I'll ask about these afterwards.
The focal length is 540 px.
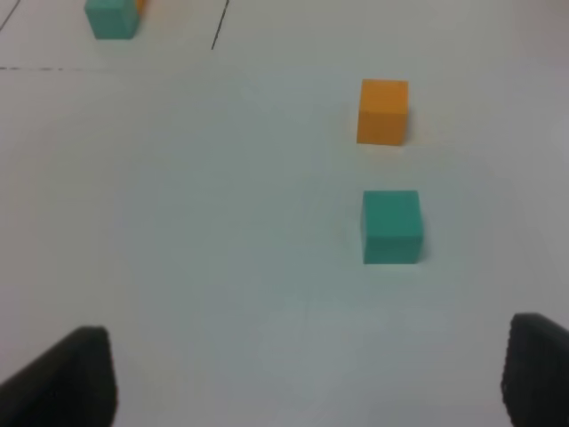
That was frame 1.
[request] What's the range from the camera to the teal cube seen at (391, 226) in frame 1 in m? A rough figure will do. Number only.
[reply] 0.38
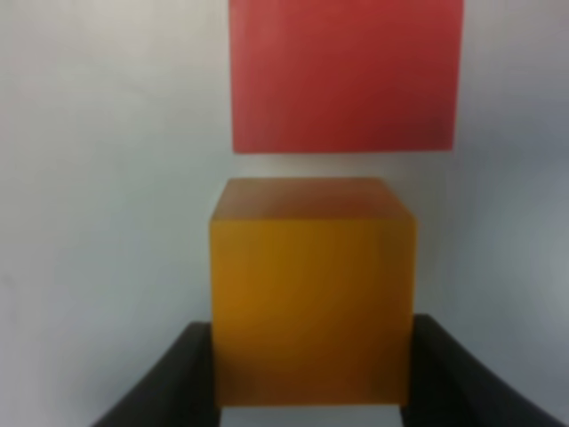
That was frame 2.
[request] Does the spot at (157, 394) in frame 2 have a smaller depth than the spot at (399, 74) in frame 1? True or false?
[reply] True.
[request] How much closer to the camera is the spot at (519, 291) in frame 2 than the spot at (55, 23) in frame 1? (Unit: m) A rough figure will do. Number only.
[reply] 0.45
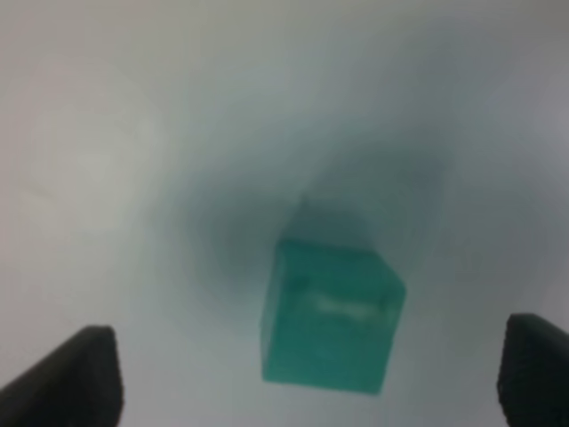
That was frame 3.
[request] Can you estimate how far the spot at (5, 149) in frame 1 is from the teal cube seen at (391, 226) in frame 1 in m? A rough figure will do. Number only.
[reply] 0.34
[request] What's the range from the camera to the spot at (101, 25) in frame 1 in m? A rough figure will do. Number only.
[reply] 0.56
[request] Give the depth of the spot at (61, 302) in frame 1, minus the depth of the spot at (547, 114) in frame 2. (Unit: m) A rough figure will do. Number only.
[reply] 0.25
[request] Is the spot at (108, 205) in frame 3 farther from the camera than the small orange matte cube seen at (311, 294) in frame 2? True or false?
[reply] True.
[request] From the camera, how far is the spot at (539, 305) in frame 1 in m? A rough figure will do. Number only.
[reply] 0.38
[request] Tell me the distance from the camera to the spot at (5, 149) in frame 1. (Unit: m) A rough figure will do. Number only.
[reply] 0.48
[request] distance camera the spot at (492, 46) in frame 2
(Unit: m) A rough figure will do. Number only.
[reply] 0.13
